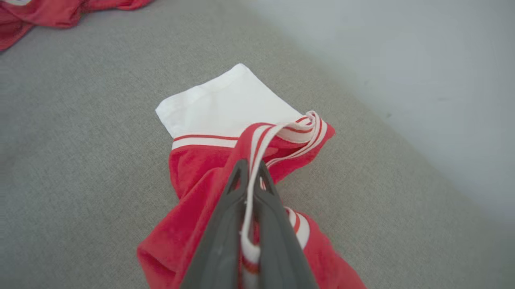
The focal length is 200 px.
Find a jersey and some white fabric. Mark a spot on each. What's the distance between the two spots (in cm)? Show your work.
Jersey: at (229, 123), depth ~ 21.8 cm
White fabric: at (231, 102), depth ~ 22.9 cm
Gap in the image plane ~ 2.5 cm
Depth gap = 22.9 - 21.8 = 1.1 cm
Straight-line distance = sqrt(gap in the image plane**2 + depth gap**2) = sqrt(2.5**2 + 1.1**2) = 2.7 cm
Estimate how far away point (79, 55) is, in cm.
22.5
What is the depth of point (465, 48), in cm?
27.7
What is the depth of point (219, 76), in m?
0.246
